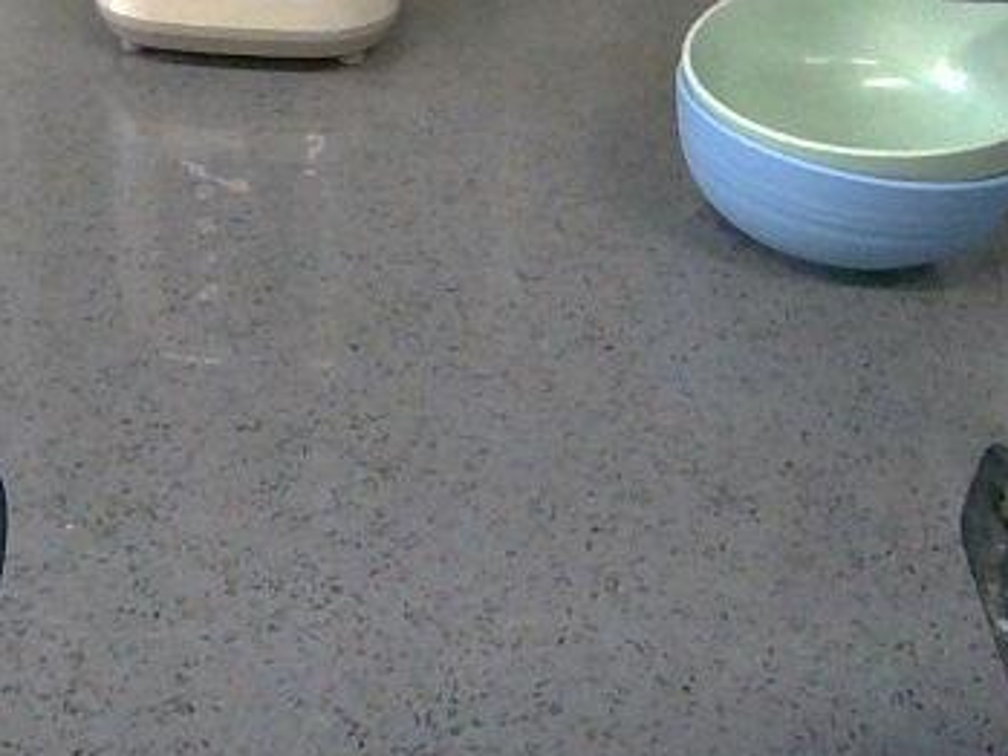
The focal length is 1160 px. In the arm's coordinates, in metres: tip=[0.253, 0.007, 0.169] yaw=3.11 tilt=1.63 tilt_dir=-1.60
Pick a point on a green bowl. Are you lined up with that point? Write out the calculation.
Green bowl: at (859, 70)
Going straight down, the gripper lands: below the image
Gap right in the image ≈ 0.198 m
Gap up in the image ≈ 0.377 m
Image right, in the arm's axes = (cos(yaw), sin(yaw)) = (cos(3.11), sin(3.11)) = (-1.000, 0.032)
Image up, in the arm's axes = (-sin(yaw), cos(yaw)) = (-0.032, -1.000)
Move = gap right × image right + gap up × image up = 0.198 × (-1.000, 0.032) + 0.377 × (-0.032, -1.000) = (-0.210, -0.371) m
Goal = tip + move = (0.253, 0.007) + (-0.210, -0.371) = (0.043, -0.364) m
Distance to move = √((-0.210)² + (-0.371)²) = 0.426 m
Lined up (within 0.02 m)? 0.426 ≥ 0.02, so no
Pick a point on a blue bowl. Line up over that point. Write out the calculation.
Blue bowl: at (824, 214)
Going straight down, the gripper lands: below the image
Gap right in the image ≈ 0.149 m
Gap up in the image ≈ 0.270 m
Image right, in the arm's axes = (cos(yaw), sin(yaw)) = (cos(3.11), sin(3.11)) = (-1.000, 0.032)
Image up, in the arm's axes = (-sin(yaw), cos(yaw)) = (-0.032, -1.000)
Move = gap right × image right + gap up × image up = 0.149 × (-1.000, 0.032) + 0.270 × (-0.032, -1.000) = (-0.158, -0.265) m
Goal = tip + move = (0.253, 0.007) + (-0.158, -0.265) = (0.095, -0.258) m
Distance to move = √((-0.158)² + (-0.265)²) = 0.309 m
Lined up to begin with (within 0.02 m)? 0.309 ≥ 0.02, so no
